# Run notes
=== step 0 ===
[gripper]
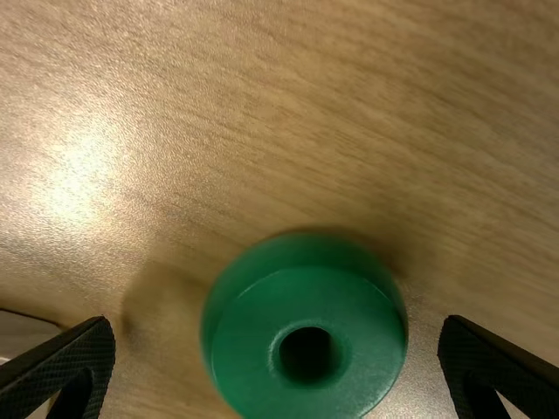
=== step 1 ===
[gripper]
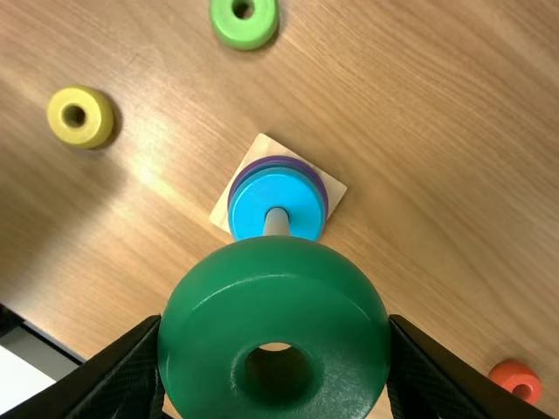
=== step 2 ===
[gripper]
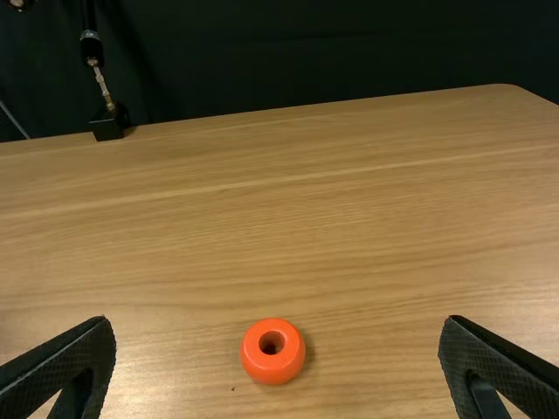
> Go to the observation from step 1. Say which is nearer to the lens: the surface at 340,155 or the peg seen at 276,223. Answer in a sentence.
For the surface at 340,155 versus the peg seen at 276,223, closer to the camera is the peg seen at 276,223.
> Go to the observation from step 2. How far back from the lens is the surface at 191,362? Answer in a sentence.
Along the camera's viewing axis, the surface at 191,362 is 23.9 cm out.
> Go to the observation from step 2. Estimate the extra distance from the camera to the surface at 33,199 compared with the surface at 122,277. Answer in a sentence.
Measured from the camera, the surface at 33,199 sits behind the surface at 122,277 by 12.4 cm.
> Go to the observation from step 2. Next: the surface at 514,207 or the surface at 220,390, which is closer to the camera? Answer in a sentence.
The nearer to the camera, of the surface at 514,207 and the surface at 220,390, is the surface at 220,390.
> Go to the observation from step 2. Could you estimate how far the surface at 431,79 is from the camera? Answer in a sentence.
Relative to the camera, the surface at 431,79 sits at a depth of 65.4 cm.
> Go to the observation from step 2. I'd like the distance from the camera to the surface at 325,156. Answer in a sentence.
The camera depth at the surface at 325,156 is 44.8 cm.
